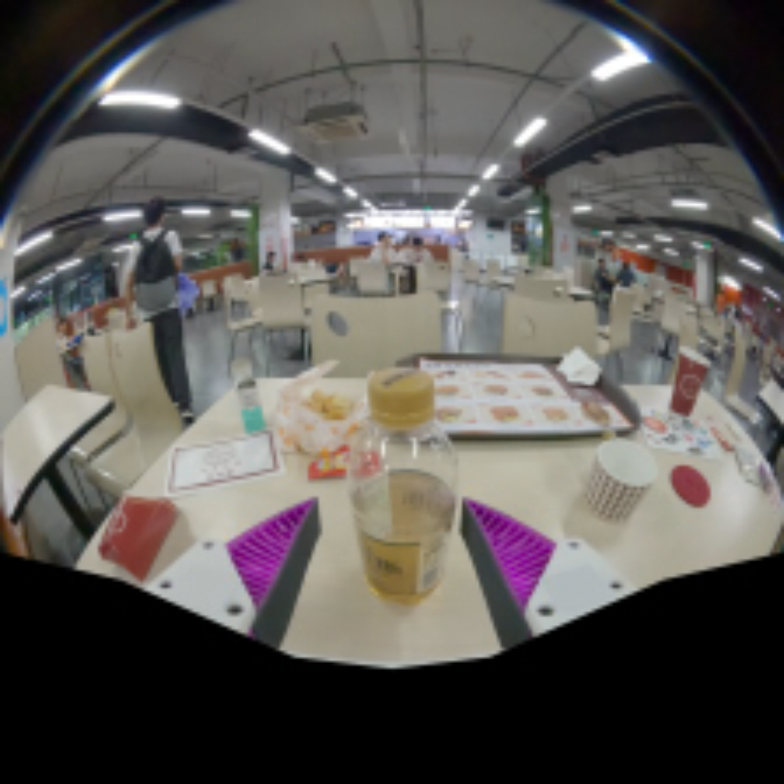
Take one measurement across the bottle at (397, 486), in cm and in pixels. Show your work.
True size ~ 5.4 cm
Opposite edges: (348, 486), (456, 486)
Size in pixels = 456 - 348 = 108 px
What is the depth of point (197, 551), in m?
0.08
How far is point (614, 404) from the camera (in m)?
0.44
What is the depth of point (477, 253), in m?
6.45
